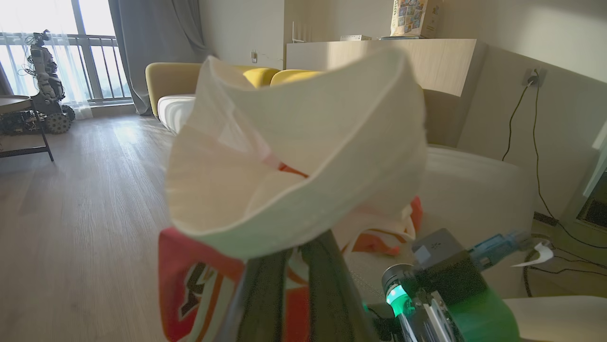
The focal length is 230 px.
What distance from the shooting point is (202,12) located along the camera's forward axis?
333.5cm

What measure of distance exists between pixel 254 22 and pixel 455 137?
7.319 feet

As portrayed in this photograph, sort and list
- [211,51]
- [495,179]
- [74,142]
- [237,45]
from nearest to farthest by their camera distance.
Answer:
1. [495,179]
2. [74,142]
3. [237,45]
4. [211,51]

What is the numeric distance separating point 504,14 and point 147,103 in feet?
11.895

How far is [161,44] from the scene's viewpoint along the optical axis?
3.028m

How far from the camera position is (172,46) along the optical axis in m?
3.105

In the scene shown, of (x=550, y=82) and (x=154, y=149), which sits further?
(x=154, y=149)

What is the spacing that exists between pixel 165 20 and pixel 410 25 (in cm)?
312.8

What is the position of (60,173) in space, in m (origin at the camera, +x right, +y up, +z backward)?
(-1.630, -0.057, -1.503)

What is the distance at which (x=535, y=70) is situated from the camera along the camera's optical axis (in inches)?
43.55

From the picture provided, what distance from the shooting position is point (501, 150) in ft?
4.135

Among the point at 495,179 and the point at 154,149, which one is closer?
the point at 495,179

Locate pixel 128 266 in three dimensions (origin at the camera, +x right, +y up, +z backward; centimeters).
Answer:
(-64.6, -37.9, -84.4)

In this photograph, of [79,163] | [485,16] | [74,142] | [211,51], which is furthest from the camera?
[211,51]

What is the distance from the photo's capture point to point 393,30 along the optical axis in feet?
4.928

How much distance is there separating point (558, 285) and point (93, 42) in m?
4.631

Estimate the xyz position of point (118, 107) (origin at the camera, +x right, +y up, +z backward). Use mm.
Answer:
(-2426, 761, -3014)

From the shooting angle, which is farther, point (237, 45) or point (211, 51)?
point (211, 51)

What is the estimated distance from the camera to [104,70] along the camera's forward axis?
296.5 centimetres

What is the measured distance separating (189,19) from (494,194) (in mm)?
3888

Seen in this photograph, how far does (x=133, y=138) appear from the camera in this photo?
2194 millimetres

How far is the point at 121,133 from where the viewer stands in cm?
231.8

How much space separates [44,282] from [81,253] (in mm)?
145
